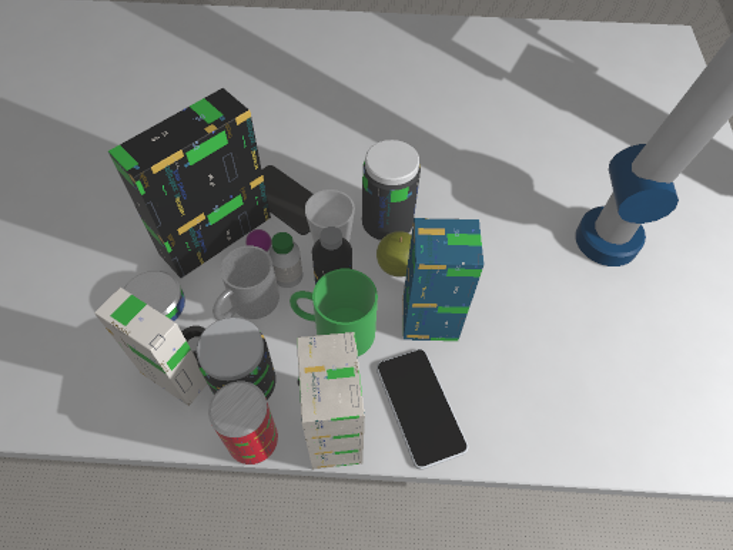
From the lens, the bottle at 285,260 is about 82.8 centimetres away.
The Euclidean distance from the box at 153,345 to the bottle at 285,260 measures 24.5 centimetres.
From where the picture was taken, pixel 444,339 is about 83.8 centimetres away.
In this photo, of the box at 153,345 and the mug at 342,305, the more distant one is the mug.
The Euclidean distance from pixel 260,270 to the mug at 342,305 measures 13.4 centimetres.
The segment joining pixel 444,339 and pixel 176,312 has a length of 38.6 centimetres.
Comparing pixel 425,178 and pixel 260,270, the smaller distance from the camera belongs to pixel 260,270.
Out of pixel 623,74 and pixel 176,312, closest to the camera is pixel 176,312.
